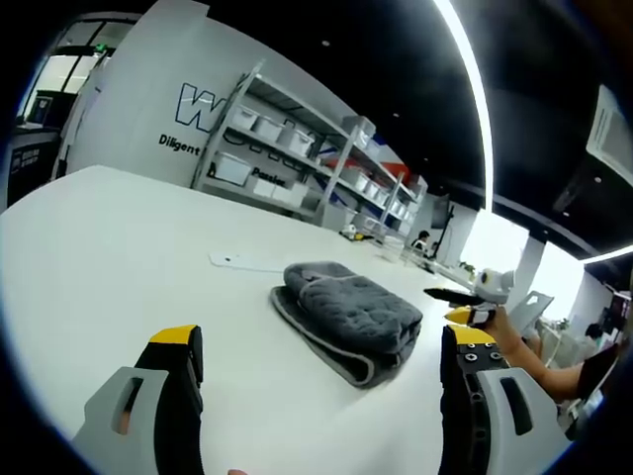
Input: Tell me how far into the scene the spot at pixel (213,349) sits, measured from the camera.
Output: Maybe 0.15 m.
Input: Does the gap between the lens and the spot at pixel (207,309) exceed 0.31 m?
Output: no
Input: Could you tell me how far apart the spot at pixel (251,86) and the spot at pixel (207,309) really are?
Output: Roughly 2.45 m.
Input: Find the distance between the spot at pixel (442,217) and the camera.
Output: Looks like 2.00 m.
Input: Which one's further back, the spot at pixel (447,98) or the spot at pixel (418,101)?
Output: The spot at pixel (418,101) is more distant.
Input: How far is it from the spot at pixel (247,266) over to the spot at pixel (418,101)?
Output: Close to 3.23 m.
